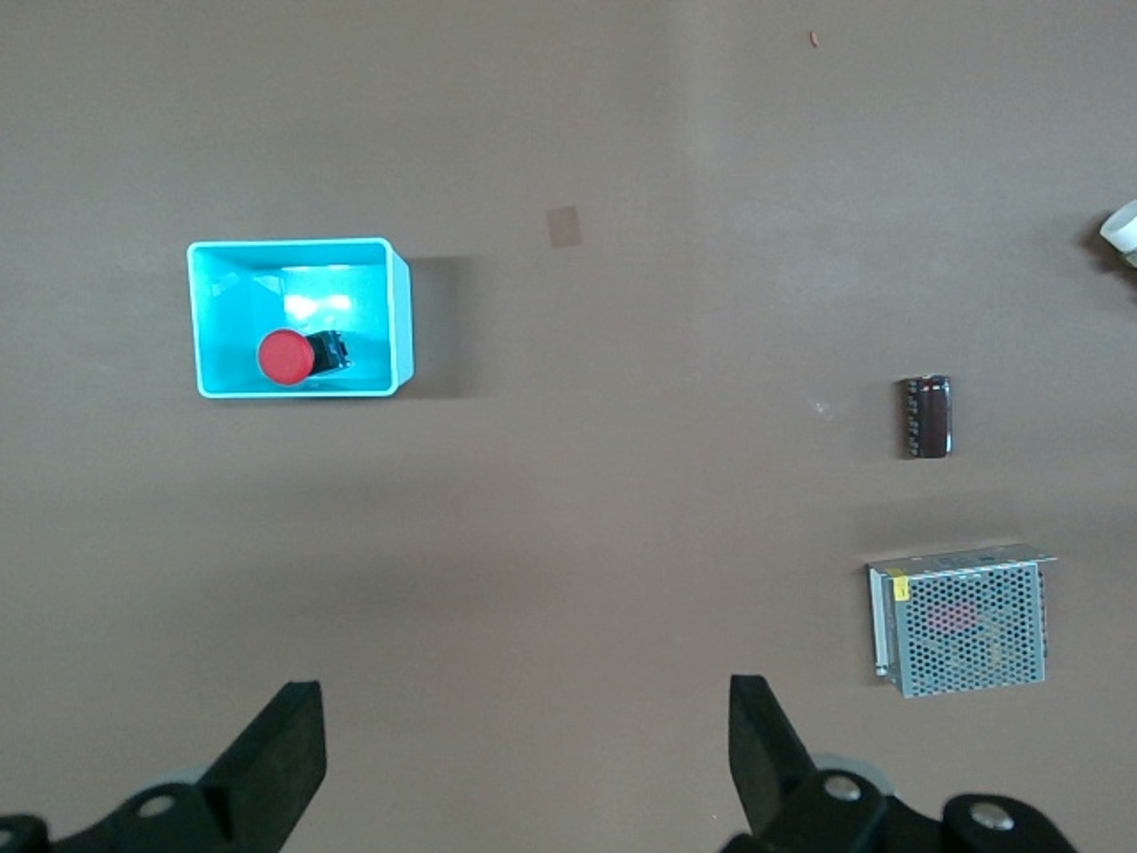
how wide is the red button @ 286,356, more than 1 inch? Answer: yes
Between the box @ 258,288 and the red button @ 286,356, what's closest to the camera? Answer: the red button
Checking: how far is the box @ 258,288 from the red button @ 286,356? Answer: 11.1 centimeters
